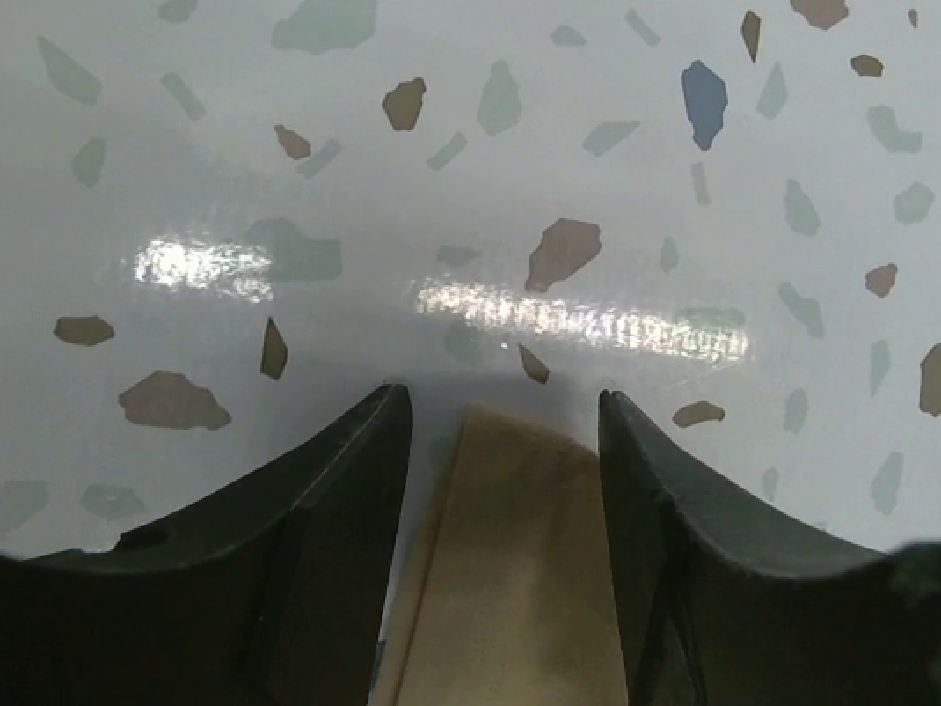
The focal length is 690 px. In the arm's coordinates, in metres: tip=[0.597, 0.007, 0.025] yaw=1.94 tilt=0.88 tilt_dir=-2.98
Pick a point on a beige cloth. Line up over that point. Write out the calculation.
Beige cloth: at (503, 567)
Spot straight below the gripper: (493, 395)
Gap right in the image ≈ 0.003 m
Gap up in the image ≈ -0.040 m
Image right, in the arm's axes = (cos(yaw), sin(yaw)) = (cos(1.94), sin(1.94)) = (-0.361, 0.933)
Image up, in the arm's axes = (-sin(yaw), cos(yaw)) = (-0.933, -0.361)
Move = gap right * image right + gap up * image up = 0.003 * (-0.361, 0.933) + (-0.040) * (-0.933, -0.361) = (0.036, 0.017) m
Target = tip + move = (0.597, 0.007) + (0.036, 0.017) = (0.633, 0.024) m
Distance to move = sqrt(0.036^2 + 0.017^2) = 0.040 m
Lined up to begin with (within 0.02 m)? 0.040 >= 0.02, so no
